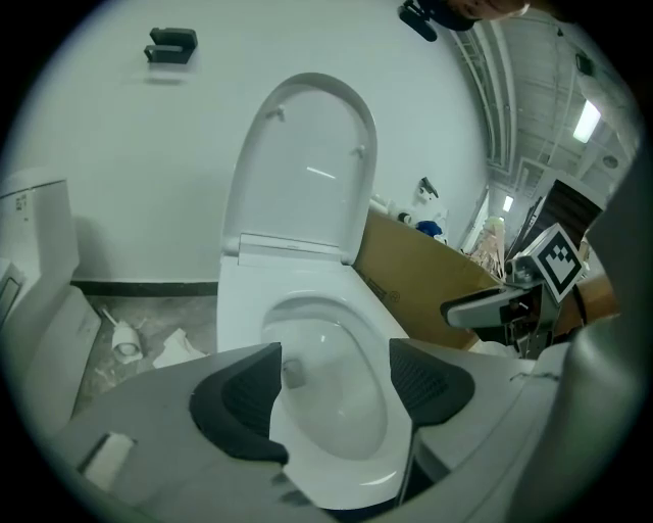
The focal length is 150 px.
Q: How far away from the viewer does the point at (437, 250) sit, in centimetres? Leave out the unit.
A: 32.7
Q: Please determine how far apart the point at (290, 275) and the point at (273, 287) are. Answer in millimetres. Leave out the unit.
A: 58
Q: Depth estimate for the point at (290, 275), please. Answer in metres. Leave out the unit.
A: 0.349
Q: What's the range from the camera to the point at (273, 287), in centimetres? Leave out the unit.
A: 29.9
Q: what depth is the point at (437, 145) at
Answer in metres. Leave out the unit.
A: 0.949
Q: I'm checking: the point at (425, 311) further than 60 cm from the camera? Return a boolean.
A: false
